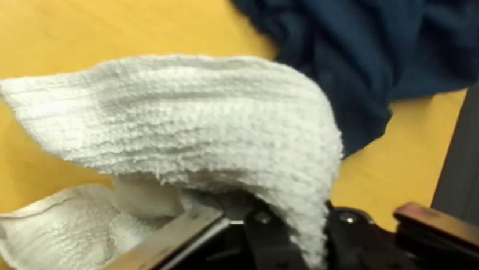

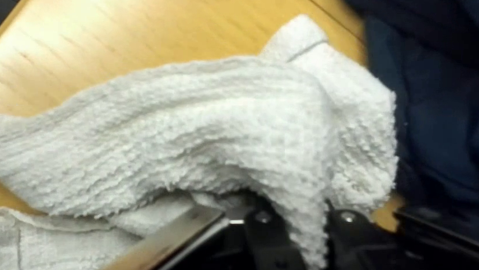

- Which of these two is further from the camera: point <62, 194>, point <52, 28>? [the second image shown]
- Point <52, 28> lies farther out.
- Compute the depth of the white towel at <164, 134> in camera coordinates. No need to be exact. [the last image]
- The white towel at <164, 134> sits about 0.14 meters away.
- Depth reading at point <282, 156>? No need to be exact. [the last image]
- It's about 0.13 meters away.
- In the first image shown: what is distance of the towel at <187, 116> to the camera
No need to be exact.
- Looks like 0.14 meters.
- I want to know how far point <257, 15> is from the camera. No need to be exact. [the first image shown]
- Estimated at 0.30 meters.
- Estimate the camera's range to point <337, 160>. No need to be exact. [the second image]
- I'd say 0.15 meters.
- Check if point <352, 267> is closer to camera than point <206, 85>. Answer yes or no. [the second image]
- Yes
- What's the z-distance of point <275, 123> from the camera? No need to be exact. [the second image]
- It's about 0.13 meters away.
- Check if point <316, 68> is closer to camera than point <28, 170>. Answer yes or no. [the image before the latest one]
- No
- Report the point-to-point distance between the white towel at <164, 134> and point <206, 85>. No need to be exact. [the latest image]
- Best guess: 0.02 meters.
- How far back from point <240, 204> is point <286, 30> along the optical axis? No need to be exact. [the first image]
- About 0.15 meters.
